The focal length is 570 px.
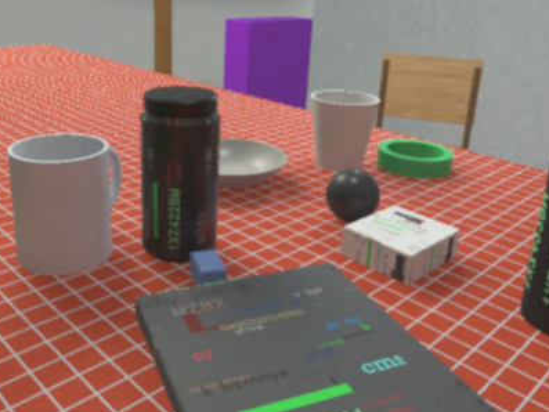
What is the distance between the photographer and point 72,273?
0.477 m

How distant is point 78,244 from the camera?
1.540ft

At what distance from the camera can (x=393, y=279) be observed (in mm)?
507

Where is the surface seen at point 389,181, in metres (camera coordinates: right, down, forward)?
(0.144, -0.032, 0.734)

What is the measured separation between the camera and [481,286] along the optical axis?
50.7cm

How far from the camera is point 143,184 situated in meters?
0.488

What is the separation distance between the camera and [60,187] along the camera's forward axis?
444 millimetres

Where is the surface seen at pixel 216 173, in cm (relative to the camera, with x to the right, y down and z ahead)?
(-5.1, -2.9, 49.3)

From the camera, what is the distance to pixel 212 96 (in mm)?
469

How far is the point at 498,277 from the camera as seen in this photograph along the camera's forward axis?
0.524m

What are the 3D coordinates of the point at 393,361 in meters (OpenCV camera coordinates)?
(0.074, 0.097, 0.378)

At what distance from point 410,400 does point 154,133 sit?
26.9 centimetres

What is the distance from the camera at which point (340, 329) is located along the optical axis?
15.95 inches

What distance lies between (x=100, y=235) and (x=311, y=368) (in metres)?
0.223
